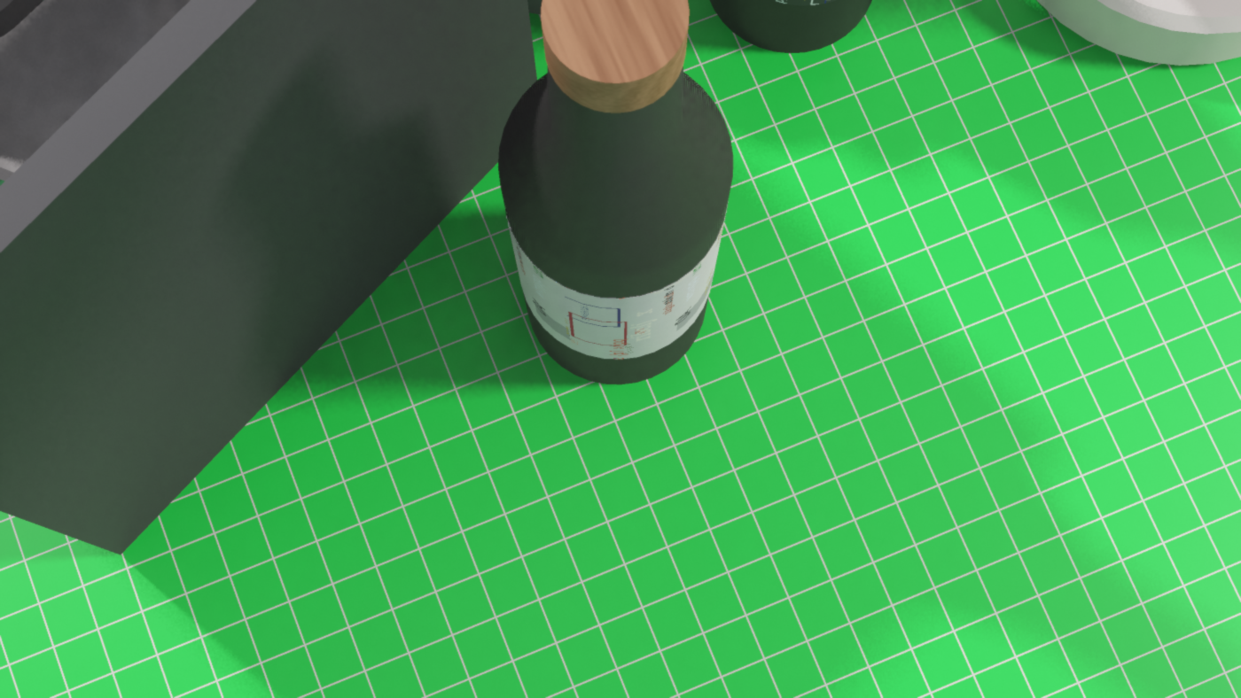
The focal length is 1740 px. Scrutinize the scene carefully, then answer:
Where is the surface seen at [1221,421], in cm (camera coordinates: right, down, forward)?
(19.6, 2.4, 56.8)

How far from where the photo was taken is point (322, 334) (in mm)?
565

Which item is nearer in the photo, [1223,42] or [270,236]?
[270,236]

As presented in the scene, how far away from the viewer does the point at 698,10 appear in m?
0.60

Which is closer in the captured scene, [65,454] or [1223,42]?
[65,454]

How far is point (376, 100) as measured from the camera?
45.8 cm

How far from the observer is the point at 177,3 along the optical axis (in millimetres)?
457

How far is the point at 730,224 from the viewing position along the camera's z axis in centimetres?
58.2

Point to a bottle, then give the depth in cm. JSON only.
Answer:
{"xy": [615, 190], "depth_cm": 40.6}

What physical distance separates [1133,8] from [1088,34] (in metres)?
0.03

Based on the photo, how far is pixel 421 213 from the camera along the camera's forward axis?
558mm

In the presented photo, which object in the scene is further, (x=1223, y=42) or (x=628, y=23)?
(x=1223, y=42)

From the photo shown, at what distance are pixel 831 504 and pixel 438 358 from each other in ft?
0.45

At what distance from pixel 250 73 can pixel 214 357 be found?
0.436 feet

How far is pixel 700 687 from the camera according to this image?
549 millimetres

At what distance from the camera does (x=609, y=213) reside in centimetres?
41.4

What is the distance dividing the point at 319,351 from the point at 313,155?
0.13 metres

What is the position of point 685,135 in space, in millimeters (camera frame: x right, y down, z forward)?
(15, -50, 406)
